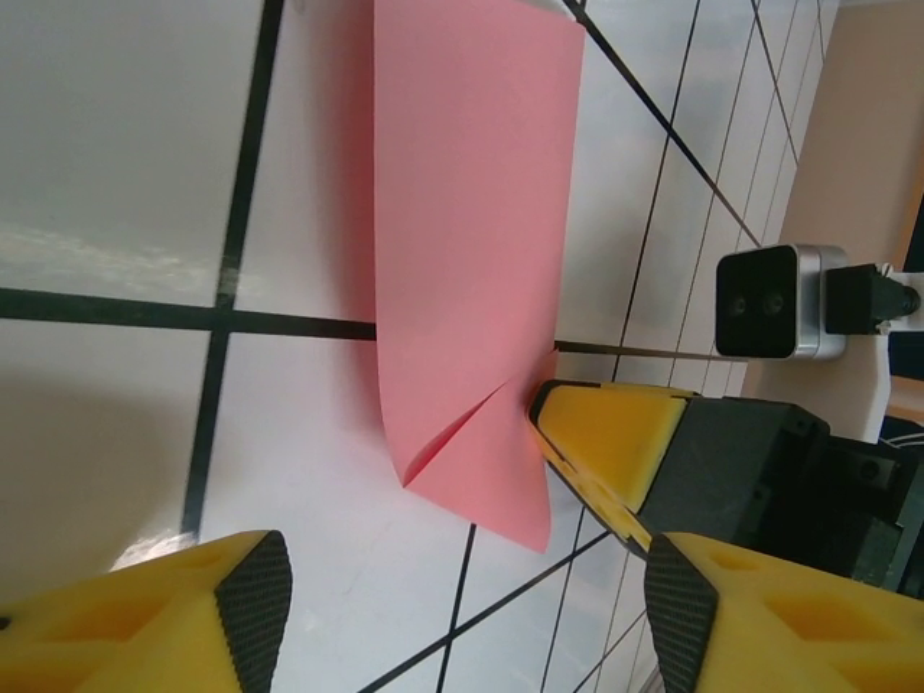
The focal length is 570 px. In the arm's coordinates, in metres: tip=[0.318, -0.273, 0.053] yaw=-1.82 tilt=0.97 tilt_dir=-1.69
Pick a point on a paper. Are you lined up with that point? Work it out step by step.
Paper: at (477, 75)
Where the gripper would land if it went straight down: (291, 473)
Offset right in the picture: about 0.062 m
Offset up in the picture: about 0.079 m
Picture right, in the arm's axes = (cos(yaw), sin(yaw)) = (cos(-1.82), sin(-1.82)) = (-0.247, -0.969)
Picture up, in the arm's axes = (-sin(yaw), cos(yaw)) = (0.969, -0.247)
Move = offset right * picture right + offset up * picture up = 0.062 * (-0.247, -0.969) + 0.079 * (0.969, -0.247) = (0.061, -0.080) m
New position = tip + move = (0.318, -0.273) + (0.061, -0.080) = (0.379, -0.353) m
Length of the move = sqrt(0.061^2 + (-0.080)^2) = 0.101 m
Lined up (within 0.02 m)? 0.101 >= 0.02, so no
